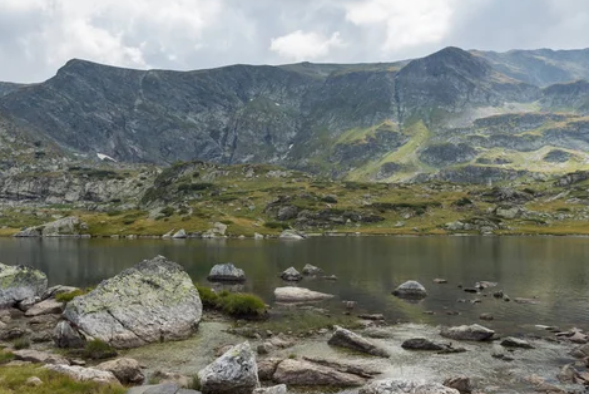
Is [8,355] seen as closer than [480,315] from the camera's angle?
Yes

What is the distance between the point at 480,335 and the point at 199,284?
38297 millimetres

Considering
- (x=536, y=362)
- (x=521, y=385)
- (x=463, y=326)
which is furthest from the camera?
(x=463, y=326)

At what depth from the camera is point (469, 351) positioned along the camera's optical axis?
32.8m

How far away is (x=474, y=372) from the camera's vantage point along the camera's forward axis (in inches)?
1112

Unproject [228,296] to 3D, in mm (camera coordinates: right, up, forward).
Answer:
(-7216, -10912, 46666)

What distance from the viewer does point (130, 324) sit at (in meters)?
33.5

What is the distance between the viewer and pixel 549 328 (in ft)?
132

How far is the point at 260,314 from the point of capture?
44.2 m

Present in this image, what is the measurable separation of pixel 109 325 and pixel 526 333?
3509cm

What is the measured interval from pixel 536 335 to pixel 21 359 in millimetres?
39638

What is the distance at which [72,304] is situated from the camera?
33255mm

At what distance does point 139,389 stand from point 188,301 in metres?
18.4

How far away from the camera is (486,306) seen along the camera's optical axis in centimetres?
4930

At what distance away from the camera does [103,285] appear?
35.4m

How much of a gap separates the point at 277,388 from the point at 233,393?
2.90 meters

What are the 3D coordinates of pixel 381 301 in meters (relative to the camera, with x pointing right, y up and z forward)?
(10.21, -12.46, 51.94)

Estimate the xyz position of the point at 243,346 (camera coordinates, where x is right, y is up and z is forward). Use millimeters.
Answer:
(-2851, -8370, 23848)

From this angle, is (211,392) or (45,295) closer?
(211,392)

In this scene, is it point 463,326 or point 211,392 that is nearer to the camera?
point 211,392

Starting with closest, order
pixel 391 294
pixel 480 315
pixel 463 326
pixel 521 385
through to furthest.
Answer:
pixel 521 385 < pixel 463 326 < pixel 480 315 < pixel 391 294

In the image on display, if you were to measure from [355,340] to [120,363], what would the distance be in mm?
16989

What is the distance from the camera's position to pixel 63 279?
64348 millimetres
